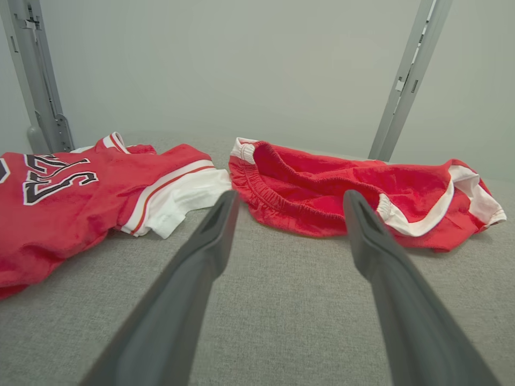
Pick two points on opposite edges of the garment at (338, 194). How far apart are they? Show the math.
Physical span ≈ 33.8 cm
Edges: (233, 184), (503, 211)
Span in the image = sqrt((503 - 233)^2 + (211 - 184)^2) = 271 px
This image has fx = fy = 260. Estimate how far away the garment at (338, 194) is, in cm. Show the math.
Distance = focal length * physical span / span in the image = 260 * 33.8 / 271 = 32.4 cm
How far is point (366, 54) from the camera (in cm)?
70.0
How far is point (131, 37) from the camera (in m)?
0.686
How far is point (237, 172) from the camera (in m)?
0.325
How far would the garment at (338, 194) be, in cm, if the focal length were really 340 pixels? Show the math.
Distance = focal length * physical span / span in the image = 340 * 33.8 / 271 = 42.4 cm
